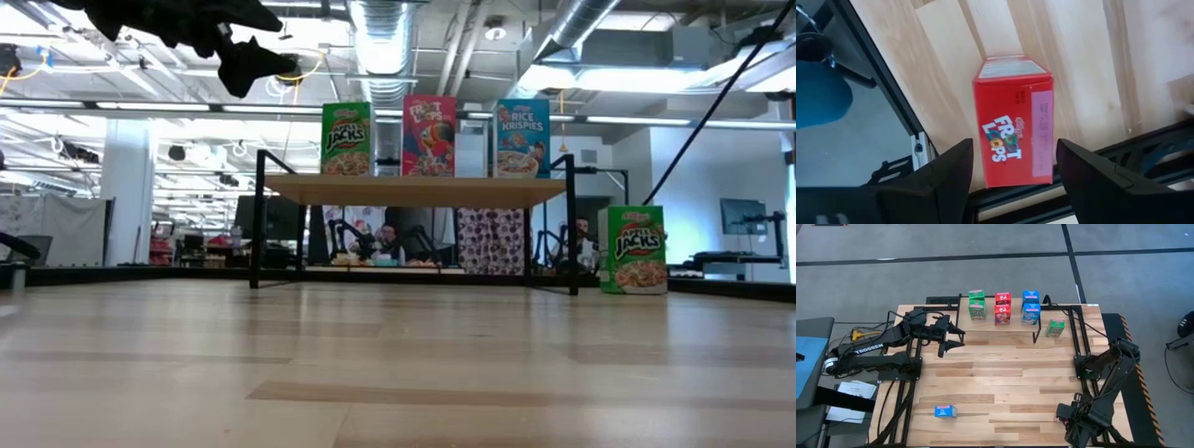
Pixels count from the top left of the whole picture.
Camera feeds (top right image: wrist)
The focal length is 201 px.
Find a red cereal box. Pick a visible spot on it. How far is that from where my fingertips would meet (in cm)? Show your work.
Where the fingertips would meet: pixel (1015, 147), depth ~ 10.9 cm
Red cereal box: pixel (1013, 121), depth ~ 11.1 cm
Forward = object depth - fingertip depth = 11.1 - 10.9 = 0.2 cm
Right of the fingertips ~ -0.1 cm
Down from the fingertips ~ -1.4 cm
Distance = sqrt(forward**2 + right**2 + down**2) = sqrt(0.2**2 + (-0.1)**2 + (-1.4)**2) = 1.4 cm
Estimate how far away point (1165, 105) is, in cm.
24.5
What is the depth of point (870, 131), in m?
1.119
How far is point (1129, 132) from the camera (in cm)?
25.8
